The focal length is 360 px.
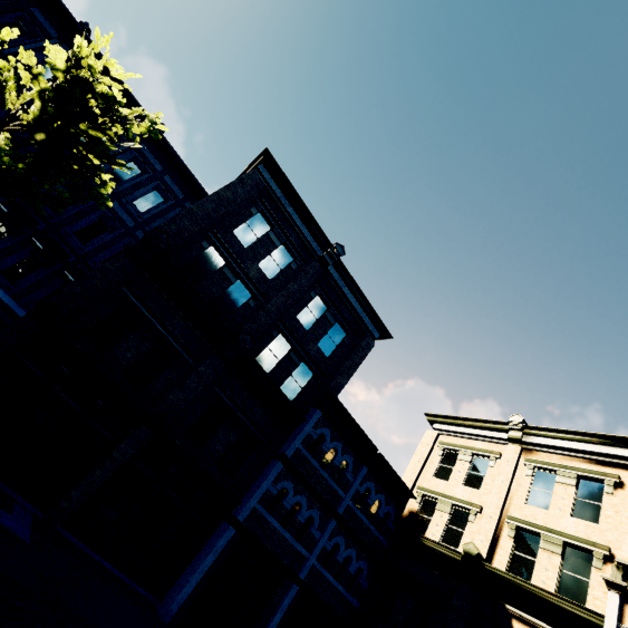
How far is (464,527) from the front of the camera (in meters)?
16.7

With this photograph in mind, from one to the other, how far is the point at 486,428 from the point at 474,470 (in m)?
2.38

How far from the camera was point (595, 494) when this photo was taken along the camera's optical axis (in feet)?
47.7

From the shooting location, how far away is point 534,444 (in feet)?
57.5

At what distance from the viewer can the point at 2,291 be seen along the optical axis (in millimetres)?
14287

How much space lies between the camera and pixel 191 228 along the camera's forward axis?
14577 millimetres

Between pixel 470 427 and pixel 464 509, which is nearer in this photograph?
pixel 464 509

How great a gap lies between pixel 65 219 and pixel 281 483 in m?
14.6

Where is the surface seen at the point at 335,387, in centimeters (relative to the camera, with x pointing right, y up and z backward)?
(109, -365, -1786)

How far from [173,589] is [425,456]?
14.1 m

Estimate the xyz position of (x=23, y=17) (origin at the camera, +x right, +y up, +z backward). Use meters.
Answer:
(-12.59, 12.95, -15.92)

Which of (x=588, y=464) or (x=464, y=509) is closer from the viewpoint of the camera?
(x=588, y=464)

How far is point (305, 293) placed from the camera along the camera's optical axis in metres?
17.8

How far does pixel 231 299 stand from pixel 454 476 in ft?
49.0

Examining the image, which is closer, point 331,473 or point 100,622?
point 100,622

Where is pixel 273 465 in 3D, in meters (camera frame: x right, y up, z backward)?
(-1.63, -6.27, -15.00)

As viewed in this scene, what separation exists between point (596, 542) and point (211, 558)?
14.2 m

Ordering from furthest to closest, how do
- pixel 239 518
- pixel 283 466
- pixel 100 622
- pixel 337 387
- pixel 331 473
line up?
1. pixel 337 387
2. pixel 331 473
3. pixel 283 466
4. pixel 239 518
5. pixel 100 622

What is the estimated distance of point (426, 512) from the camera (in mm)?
18484

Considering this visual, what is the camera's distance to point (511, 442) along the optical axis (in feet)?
60.0

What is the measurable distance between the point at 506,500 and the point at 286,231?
1638cm

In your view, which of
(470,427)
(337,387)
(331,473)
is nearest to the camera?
(331,473)

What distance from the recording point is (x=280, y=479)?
15090 mm
